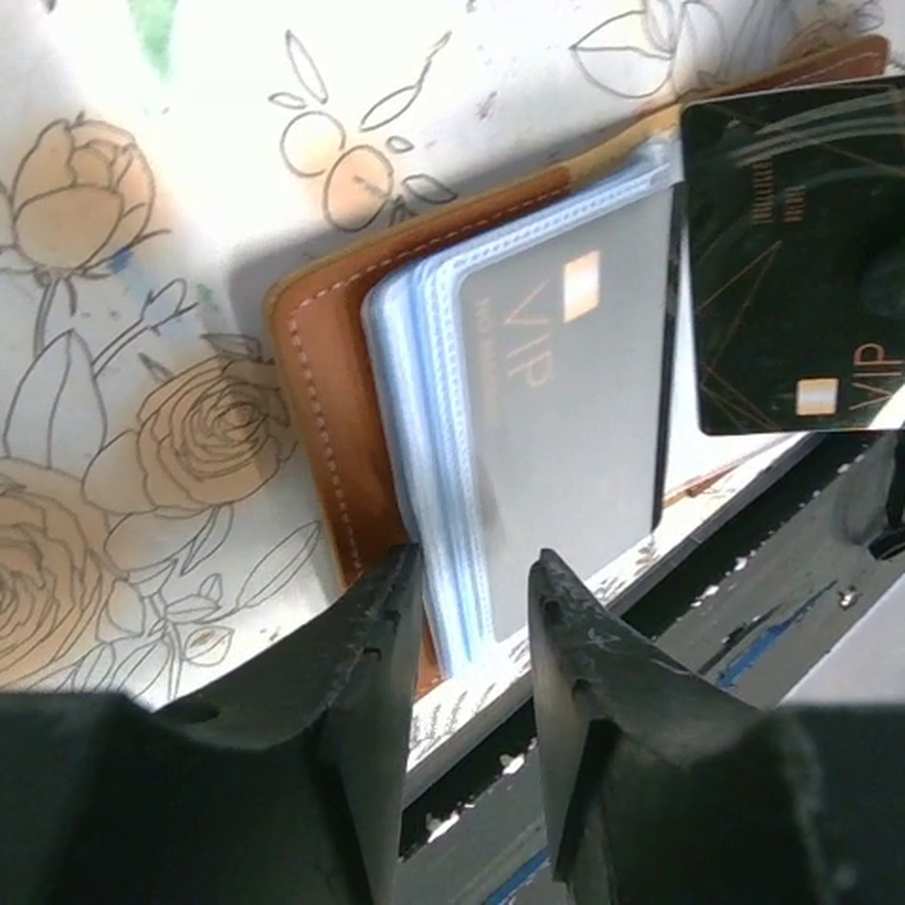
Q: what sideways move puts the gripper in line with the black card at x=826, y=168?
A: Right 69 mm
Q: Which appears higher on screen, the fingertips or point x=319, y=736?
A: The fingertips
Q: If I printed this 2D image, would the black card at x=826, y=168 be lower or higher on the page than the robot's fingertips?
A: Higher
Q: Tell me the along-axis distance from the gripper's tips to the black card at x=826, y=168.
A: 62 mm
